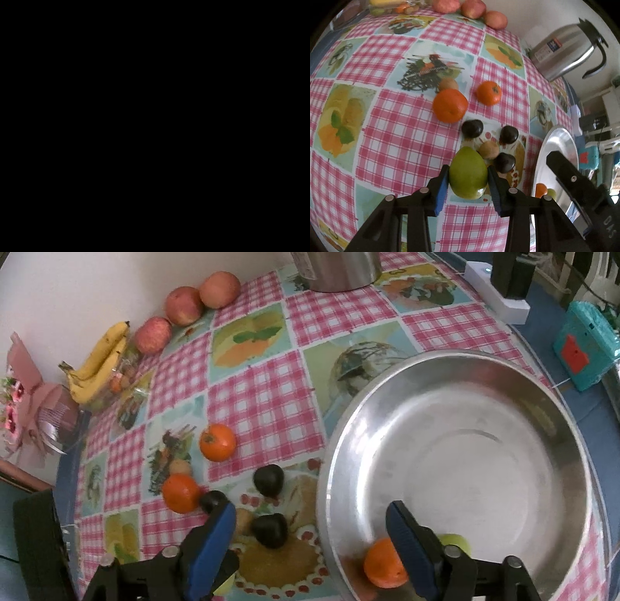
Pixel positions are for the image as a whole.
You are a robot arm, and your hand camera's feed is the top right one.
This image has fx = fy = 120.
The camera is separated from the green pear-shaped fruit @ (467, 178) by 3.7 in.
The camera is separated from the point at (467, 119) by 6.2 in.
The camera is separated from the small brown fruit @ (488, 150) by 5.5 in.
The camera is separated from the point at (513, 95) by 7.8 in.
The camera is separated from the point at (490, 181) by 3.9 in.
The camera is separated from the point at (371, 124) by 4.4 in.
